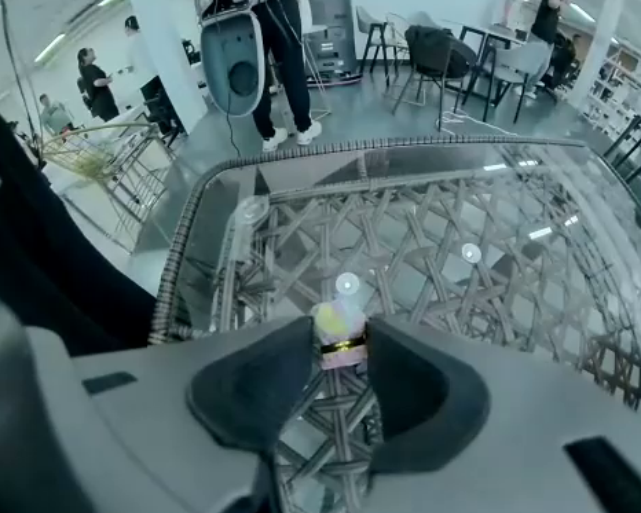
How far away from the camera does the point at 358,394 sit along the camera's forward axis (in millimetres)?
115

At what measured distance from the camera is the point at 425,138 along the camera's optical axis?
0.19 m

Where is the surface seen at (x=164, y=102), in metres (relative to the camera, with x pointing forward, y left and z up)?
(1.470, 1.607, 1.434)

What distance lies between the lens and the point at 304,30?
794 mm

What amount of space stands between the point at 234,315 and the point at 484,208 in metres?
0.22

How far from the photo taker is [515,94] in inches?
53.29

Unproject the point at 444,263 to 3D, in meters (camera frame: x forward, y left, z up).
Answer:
(0.139, -0.091, -0.007)

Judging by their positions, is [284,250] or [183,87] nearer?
[284,250]

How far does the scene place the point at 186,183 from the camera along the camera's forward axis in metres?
1.33

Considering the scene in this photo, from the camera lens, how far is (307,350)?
0.366 feet

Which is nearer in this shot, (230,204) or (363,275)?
(363,275)

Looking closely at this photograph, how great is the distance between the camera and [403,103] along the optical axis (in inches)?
57.03

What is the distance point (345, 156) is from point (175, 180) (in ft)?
5.59

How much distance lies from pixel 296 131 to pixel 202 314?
1560 millimetres

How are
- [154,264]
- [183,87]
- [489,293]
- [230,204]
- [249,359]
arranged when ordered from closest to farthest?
[249,359] → [489,293] → [230,204] → [154,264] → [183,87]

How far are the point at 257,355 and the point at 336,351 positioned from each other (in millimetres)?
54

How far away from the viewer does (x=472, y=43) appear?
1085 millimetres
